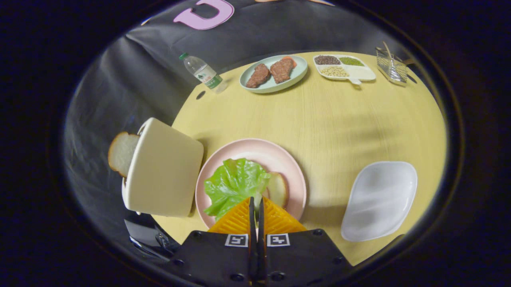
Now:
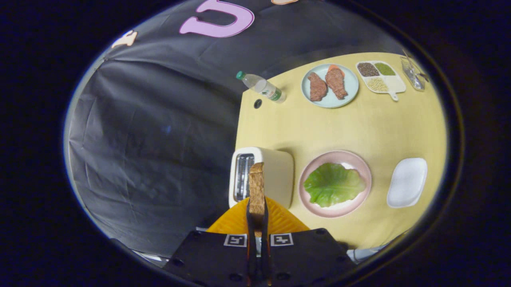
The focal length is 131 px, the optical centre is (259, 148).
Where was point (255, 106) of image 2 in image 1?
[197, 97]
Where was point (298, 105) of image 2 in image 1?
[234, 94]
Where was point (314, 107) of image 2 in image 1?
[248, 94]
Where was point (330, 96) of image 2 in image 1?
[270, 82]
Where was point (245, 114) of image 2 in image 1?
[186, 106]
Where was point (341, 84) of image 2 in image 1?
[287, 71]
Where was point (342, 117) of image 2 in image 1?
[276, 103]
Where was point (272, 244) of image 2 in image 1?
on the gripper
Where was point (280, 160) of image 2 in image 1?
[179, 142]
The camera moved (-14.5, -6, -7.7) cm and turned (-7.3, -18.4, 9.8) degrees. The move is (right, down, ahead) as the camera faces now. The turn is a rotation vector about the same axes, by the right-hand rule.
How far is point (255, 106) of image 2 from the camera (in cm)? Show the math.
Same point in image 1: (197, 97)
Lens distortion: too large to triangulate
Depth ≈ 61.9 cm
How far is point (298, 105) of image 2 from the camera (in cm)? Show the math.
Same point in image 1: (234, 94)
Lens distortion: too large to triangulate
Depth ≈ 44.0 cm
